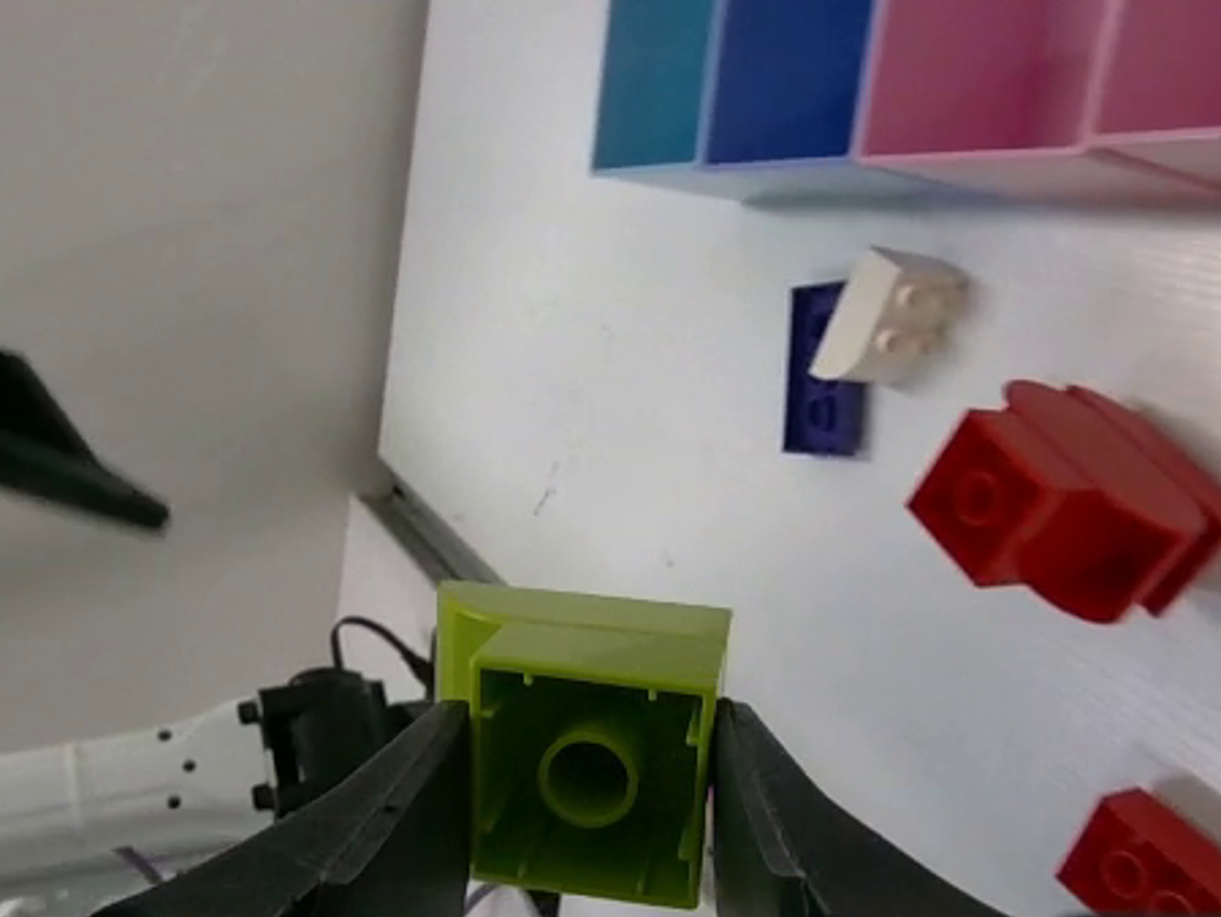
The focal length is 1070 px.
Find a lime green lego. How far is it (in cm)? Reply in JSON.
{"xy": [590, 693], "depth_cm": 14.0}
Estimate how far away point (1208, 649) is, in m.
0.289
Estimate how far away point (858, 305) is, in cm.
35.3
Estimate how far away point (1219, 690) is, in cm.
28.8
